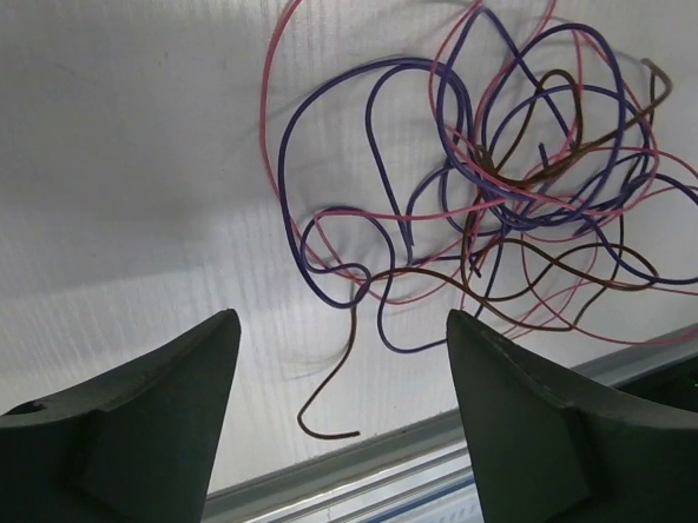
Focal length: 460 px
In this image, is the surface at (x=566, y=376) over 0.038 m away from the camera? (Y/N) Y.
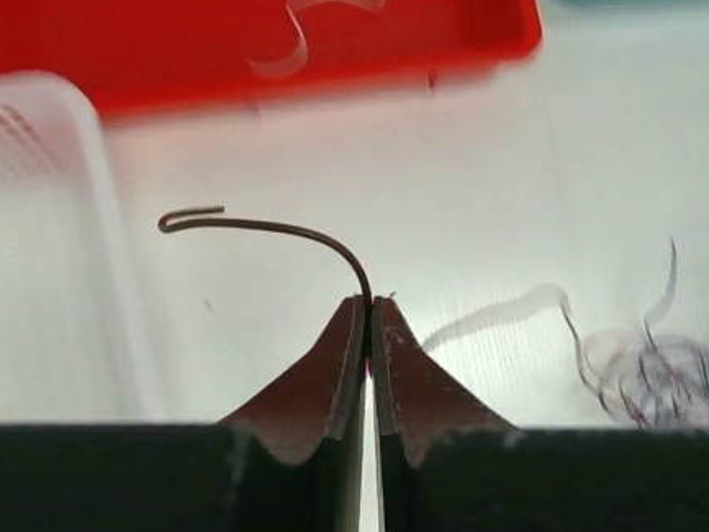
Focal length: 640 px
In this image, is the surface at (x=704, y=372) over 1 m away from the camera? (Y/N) N.
